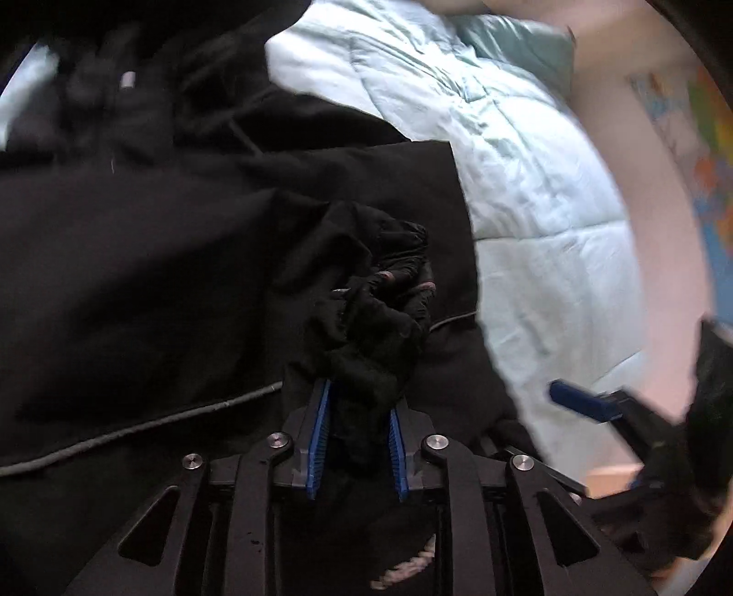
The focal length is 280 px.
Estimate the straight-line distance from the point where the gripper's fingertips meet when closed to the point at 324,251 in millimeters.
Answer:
70

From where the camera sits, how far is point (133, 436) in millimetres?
84

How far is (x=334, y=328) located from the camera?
4.27 inches

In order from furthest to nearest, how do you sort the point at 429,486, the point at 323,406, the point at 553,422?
the point at 553,422, the point at 323,406, the point at 429,486

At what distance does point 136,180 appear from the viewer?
3.81 inches

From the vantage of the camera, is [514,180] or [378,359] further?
[514,180]

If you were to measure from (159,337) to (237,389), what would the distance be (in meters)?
0.043

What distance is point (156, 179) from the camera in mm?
104

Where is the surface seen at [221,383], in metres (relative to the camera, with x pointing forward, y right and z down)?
(0.112, -0.063, 0.031)

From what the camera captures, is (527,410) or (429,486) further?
(527,410)

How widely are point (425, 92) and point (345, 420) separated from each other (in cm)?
42.6

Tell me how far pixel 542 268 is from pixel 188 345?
1.492 feet

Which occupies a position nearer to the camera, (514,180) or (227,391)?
(227,391)

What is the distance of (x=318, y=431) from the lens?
8.4cm

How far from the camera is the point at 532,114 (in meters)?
0.406

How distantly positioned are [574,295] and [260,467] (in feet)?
1.782

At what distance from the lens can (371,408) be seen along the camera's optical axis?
0.334 ft

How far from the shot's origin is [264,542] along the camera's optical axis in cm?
4.2

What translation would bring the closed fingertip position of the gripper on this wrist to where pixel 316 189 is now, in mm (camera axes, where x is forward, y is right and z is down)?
(24, -26, -108)

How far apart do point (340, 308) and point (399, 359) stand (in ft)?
0.100

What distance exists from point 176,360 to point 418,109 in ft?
1.197

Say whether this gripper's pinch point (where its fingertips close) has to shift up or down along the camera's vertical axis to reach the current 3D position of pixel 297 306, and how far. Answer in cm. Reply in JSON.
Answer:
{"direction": "up", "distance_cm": 3.8}

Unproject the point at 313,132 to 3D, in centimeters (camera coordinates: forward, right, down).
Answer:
(15.7, -3.2, -11.8)

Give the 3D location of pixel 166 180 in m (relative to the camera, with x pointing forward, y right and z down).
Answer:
(0.107, -0.099, -0.068)

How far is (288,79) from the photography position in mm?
179

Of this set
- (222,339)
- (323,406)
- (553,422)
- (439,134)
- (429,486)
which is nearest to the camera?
(429,486)

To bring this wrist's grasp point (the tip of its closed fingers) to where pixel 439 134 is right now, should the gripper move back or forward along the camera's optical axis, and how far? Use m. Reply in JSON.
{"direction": "forward", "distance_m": 0.167}
